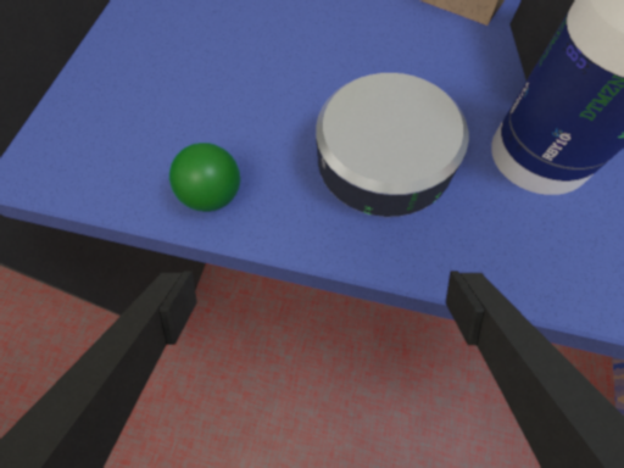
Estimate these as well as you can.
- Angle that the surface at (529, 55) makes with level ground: 90 deg
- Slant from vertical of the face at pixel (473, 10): 0 deg
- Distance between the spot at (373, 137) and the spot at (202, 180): 9.5cm
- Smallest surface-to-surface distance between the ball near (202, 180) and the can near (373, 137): 4.7cm
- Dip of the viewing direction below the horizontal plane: 66 deg
